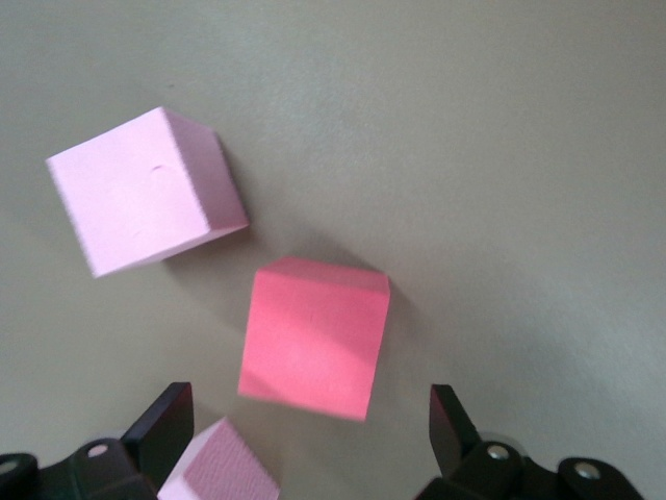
- If I push the purple block seen at (219,468) from its right side, will it move away from the centre or toward the centre of the photo?
= away from the centre
- If this photo were mirrored horizontally, on which side of the gripper would the purple block seen at (219,468) appear, left or right?
= right
